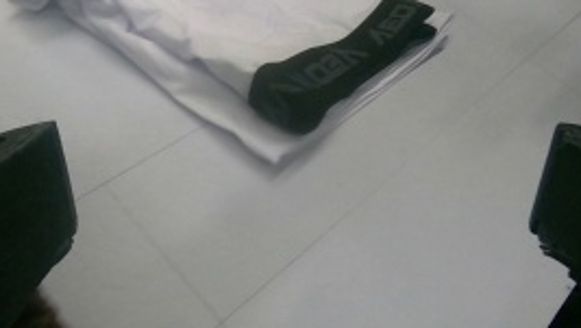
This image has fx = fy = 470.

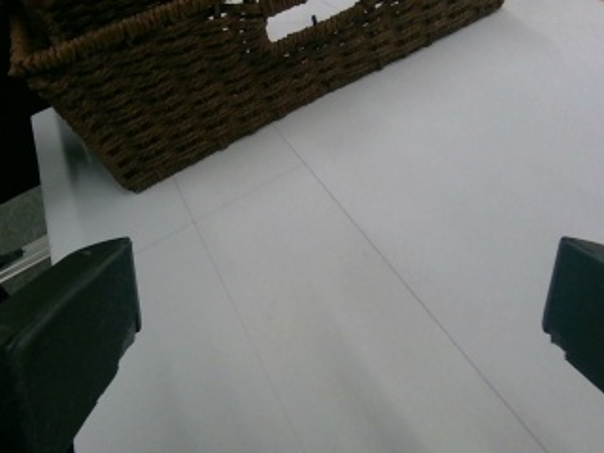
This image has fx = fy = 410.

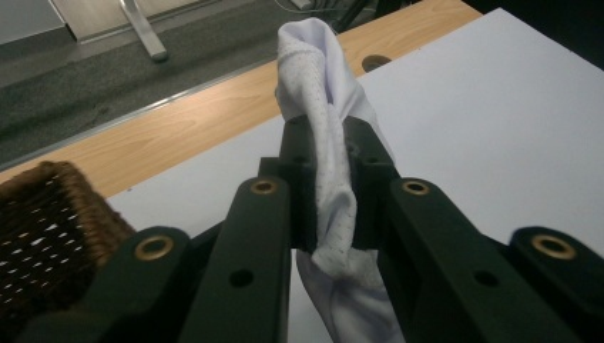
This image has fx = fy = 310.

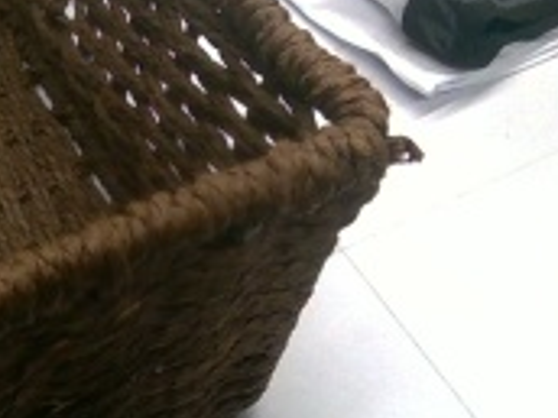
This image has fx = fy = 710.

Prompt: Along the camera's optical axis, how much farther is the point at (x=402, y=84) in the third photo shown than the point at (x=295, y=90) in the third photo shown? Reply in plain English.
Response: Something like 274 mm.

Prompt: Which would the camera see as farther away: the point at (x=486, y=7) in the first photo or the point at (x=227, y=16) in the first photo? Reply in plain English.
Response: The more distant is the point at (x=486, y=7) in the first photo.

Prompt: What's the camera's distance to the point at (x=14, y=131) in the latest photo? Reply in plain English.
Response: Depth: 260 mm.

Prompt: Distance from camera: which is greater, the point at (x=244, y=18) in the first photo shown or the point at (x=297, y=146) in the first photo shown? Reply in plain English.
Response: the point at (x=244, y=18) in the first photo shown

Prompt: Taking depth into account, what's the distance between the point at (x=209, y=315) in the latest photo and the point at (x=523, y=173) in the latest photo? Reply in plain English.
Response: roughly 198 mm

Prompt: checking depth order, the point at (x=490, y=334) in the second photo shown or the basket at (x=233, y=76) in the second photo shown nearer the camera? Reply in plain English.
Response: That's the point at (x=490, y=334) in the second photo shown.

